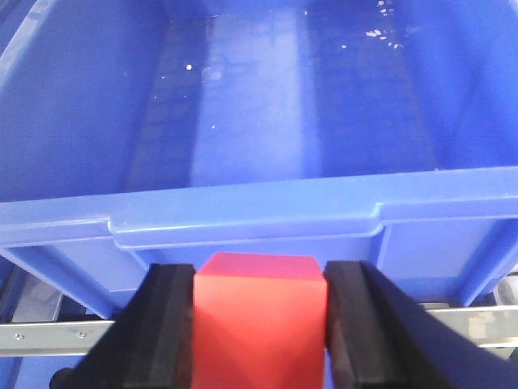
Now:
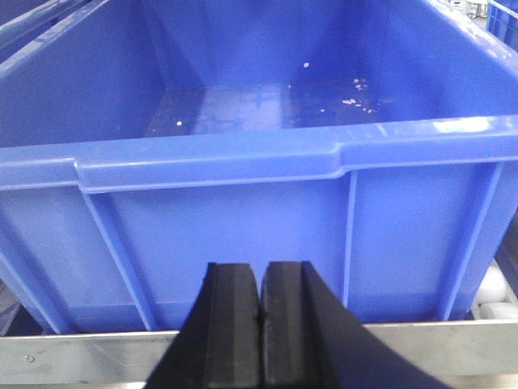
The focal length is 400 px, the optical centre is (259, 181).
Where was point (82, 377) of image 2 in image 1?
hidden
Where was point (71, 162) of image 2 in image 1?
[104, 221]
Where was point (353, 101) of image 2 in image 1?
[377, 33]
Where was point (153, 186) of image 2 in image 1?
[189, 243]
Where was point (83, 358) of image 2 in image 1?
hidden
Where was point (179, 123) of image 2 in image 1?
[189, 67]
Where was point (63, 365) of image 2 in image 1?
hidden
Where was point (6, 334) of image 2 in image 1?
[58, 317]
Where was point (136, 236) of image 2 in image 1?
[172, 259]
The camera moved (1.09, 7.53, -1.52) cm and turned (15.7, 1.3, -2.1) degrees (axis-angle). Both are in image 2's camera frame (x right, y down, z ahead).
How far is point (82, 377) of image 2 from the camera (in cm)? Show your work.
In image 1: hidden, so can't triangulate
Depth by eye ≈ 30.4 cm
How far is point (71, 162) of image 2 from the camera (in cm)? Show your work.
In image 1: (104, 221)
Lens distortion: small
Without the rotation = (104, 221) rotated by (-15.7, -1.3, 2.1) degrees = (79, 332)
Shift in y = 332 - 162 = 170 px
Pixels from centre = 332 - 181 = 151 px
Depth = (focal length · move down - pixels from centre · move ahead) / shift = (400 · 7.53 - 151 · (-1.52)) / 170 = (3012 - (-229.52)) / 170 = 3241.52 / 170 = 19.1 cm
